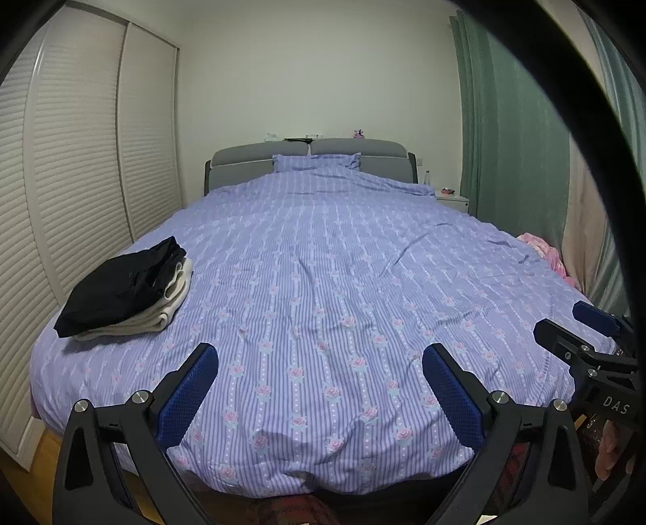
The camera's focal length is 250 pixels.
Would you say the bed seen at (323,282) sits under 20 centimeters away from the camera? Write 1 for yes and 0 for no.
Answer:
0
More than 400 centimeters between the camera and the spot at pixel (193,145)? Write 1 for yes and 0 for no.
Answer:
0
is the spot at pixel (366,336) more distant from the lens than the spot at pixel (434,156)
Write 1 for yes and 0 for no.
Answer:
0
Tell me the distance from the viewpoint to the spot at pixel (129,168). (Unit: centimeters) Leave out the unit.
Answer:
138.3
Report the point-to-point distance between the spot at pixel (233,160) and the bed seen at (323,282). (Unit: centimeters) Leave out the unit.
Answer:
183.7
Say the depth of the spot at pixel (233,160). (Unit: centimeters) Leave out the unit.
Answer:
188.9
